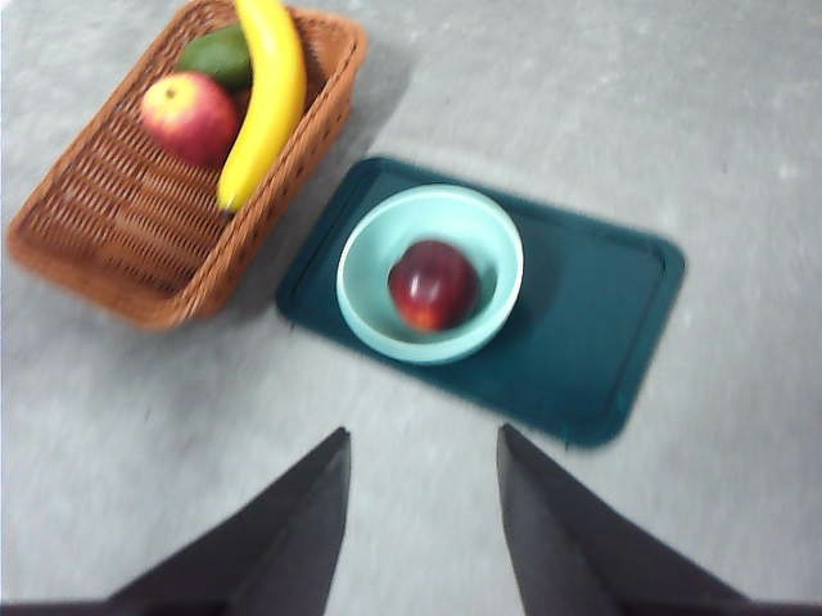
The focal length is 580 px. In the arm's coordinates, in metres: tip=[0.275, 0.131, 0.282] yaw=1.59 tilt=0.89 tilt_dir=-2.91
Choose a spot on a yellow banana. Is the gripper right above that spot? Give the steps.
Yellow banana: pixel (275, 50)
Where the gripper would land: (523, 558)
Offset right in the image ~ -0.150 m
Offset up in the image ~ 0.344 m
Image right, in the arm's axes = (cos(yaw), sin(yaw)) = (cos(1.59), sin(1.59)) = (-0.019, 1.000)
Image up, in the arm's axes = (-sin(yaw), cos(yaw)) = (-1.000, -0.019)
Move = offset right * image right + offset up * image up = -0.150 * (-0.019, 1.000) + 0.344 * (-1.000, -0.019) = (-0.341, -0.157) m
New position = tip + move = (0.275, 0.131) + (-0.341, -0.157) = (-0.066, -0.026) m
Length of the move = sqrt((-0.341)**2 + (-0.157)**2) = 0.375 m
Lined up (within 0.02 m)? 0.375 >= 0.02, so no
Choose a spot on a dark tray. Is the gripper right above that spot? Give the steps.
Dark tray: pixel (563, 366)
Where the gripper would land: (523, 558)
Offset right in the image ~ 0.035 m
Offset up in the image ~ 0.115 m
Image right, in the arm's axes = (cos(yaw), sin(yaw)) = (cos(1.59), sin(1.59)) = (-0.019, 1.000)
Image up, in the arm's axes = (-sin(yaw), cos(yaw)) = (-1.000, -0.019)
Move = offset right * image right + offset up * image up = 0.035 * (-0.019, 1.000) + 0.115 * (-1.000, -0.019) = (-0.116, 0.033) m
New position = tip + move = (0.275, 0.131) + (-0.116, 0.033) = (0.159, 0.164) m
Length of the move = sqrt((-0.116)**2 + 0.033**2) = 0.121 m
Lined up (within 0.02 m)? 0.121 >= 0.02, so no
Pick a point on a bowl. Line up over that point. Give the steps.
Bowl: pixel (455, 214)
Where the gripper would land: (523, 558)
Offset right in the image ~ -0.026 m
Offset up in the image ~ 0.213 m
Image right, in the arm's axes = (cos(yaw), sin(yaw)) = (cos(1.59), sin(1.59)) = (-0.019, 1.000)
Image up, in the arm's axes = (-sin(yaw), cos(yaw)) = (-1.000, -0.019)
Move = offset right * image right + offset up * image up = -0.026 * (-0.019, 1.000) + 0.213 * (-1.000, -0.019) = (-0.213, -0.030) m
New position = tip + move = (0.275, 0.131) + (-0.213, -0.030) = (0.062, 0.101) m
Length of the move = sqrt((-0.213)**2 + (-0.030)**2) = 0.215 m
Lined up before moving (within 0.02 m)? 0.215 >= 0.02, so no
